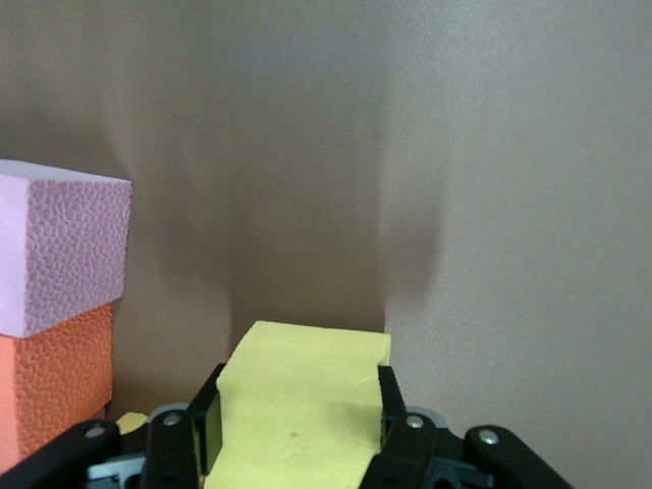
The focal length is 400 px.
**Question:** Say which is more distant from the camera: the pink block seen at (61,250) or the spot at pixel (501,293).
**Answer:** spot at pixel (501,293)

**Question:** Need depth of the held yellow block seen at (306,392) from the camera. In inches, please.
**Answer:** 5.0

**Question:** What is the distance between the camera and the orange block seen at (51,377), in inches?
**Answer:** 6.6

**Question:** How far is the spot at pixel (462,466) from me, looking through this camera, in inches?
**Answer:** 4.0

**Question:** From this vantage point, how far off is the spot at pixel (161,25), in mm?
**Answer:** 178

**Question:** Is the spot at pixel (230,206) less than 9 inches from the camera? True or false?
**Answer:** true

